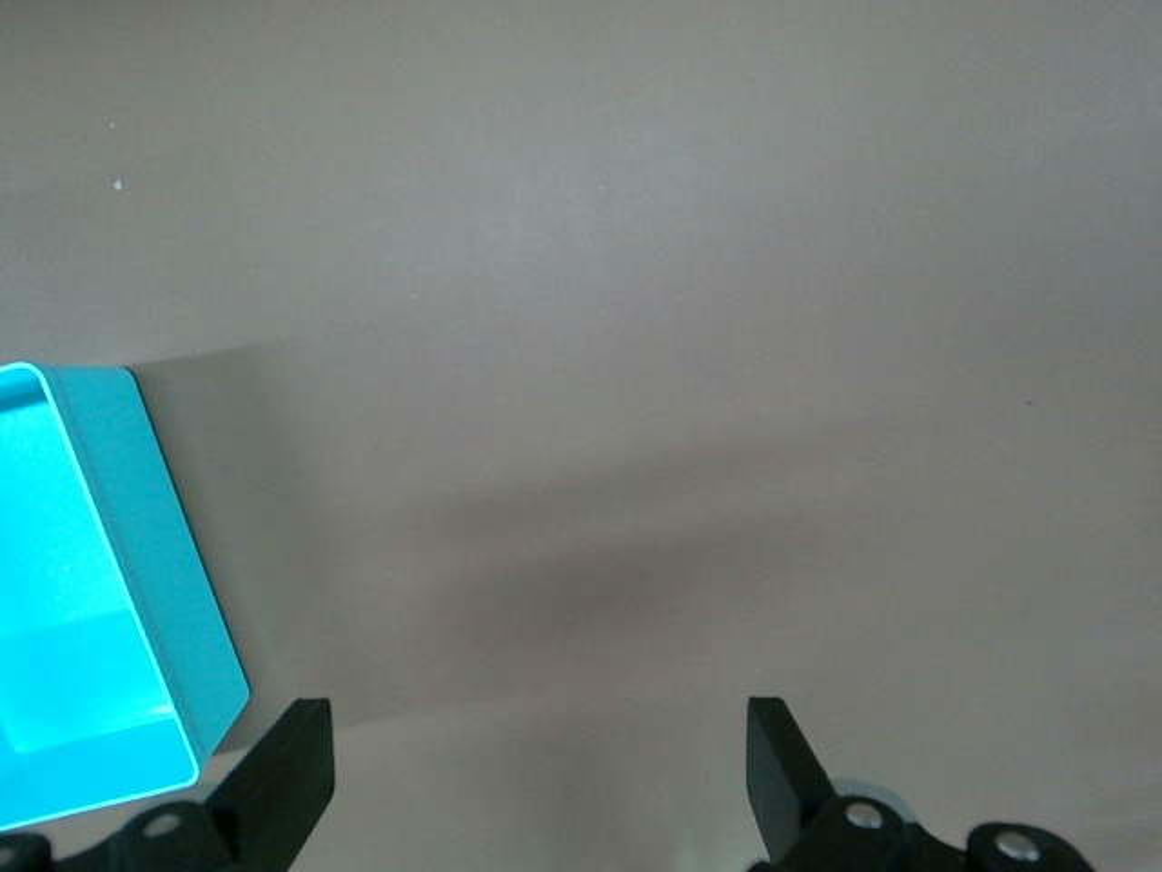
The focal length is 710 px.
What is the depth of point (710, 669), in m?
0.600
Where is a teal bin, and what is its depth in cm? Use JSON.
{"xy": [122, 682], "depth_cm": 60.9}
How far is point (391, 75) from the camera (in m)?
0.508
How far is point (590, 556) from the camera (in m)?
0.581
